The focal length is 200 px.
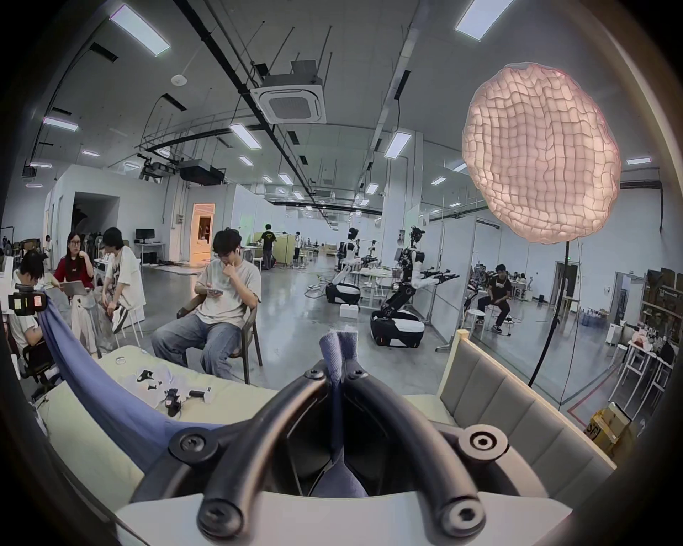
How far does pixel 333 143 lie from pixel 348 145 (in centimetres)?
50.4

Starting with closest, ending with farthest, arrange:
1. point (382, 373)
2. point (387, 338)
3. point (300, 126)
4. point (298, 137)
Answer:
point (382, 373), point (387, 338), point (300, 126), point (298, 137)

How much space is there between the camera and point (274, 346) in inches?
84.20

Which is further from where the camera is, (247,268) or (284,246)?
(284,246)

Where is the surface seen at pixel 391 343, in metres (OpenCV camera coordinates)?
(0.630, 0.876, 2.402)

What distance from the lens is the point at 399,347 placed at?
2407mm

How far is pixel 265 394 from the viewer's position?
2.676ft

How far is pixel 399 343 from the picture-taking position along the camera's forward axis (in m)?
2.395

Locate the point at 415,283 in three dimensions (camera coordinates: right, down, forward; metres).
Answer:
(0.883, 0.113, 2.312)

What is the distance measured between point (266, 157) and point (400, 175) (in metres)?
4.580

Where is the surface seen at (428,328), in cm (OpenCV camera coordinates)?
(142.0, 90.7, 304.2)

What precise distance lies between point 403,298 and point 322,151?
6.039m

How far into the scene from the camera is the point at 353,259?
3.912 m

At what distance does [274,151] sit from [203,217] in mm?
3568

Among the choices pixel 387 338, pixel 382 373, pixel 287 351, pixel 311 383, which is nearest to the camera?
pixel 311 383

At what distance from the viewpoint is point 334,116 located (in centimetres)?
458.5

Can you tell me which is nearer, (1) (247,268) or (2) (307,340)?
(1) (247,268)

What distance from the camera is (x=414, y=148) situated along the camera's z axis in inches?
202.60

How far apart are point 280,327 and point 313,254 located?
14.949ft

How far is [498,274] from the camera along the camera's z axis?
10.484ft

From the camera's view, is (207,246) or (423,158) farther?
(207,246)

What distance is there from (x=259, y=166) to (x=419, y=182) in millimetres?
5688

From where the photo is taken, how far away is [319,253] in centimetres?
702.1
